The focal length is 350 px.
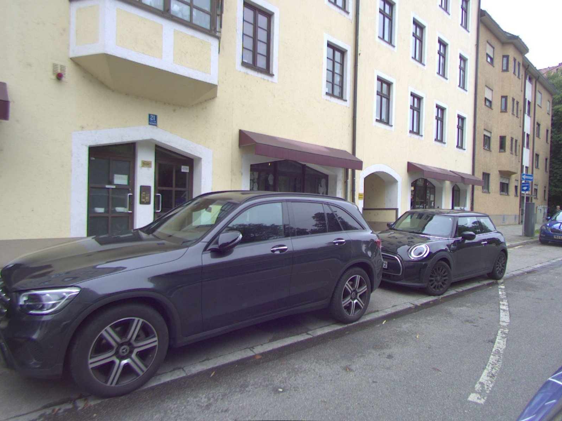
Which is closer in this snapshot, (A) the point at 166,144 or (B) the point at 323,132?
(A) the point at 166,144

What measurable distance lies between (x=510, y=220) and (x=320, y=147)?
22.1 metres

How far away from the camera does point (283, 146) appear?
990cm

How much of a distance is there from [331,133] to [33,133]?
349 inches

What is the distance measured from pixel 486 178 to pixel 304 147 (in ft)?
64.0

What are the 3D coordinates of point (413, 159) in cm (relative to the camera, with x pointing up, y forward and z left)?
(231, 1652, -630)

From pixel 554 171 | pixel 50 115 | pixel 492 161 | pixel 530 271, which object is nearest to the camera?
pixel 50 115

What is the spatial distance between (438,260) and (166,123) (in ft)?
21.6

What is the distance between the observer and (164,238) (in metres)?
3.53

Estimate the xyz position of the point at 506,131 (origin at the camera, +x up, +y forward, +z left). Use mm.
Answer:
(5434, 24688, -15956)

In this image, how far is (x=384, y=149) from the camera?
48.6 feet

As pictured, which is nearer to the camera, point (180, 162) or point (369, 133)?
point (180, 162)

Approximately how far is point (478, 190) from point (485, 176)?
5.52ft

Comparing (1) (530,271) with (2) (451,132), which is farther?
(2) (451,132)

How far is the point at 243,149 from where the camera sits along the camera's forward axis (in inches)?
393

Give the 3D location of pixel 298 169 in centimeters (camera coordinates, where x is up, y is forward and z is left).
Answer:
(141, 1259, -61)

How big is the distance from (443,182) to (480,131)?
6113 millimetres

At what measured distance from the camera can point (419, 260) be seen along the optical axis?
230 inches

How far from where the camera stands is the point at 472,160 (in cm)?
2130

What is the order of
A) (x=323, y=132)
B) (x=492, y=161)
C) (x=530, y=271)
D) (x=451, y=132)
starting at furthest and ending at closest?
(x=492, y=161) > (x=451, y=132) > (x=323, y=132) > (x=530, y=271)

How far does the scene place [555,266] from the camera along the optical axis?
923 cm

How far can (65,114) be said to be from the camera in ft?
22.7

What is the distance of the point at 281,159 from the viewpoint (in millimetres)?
11449
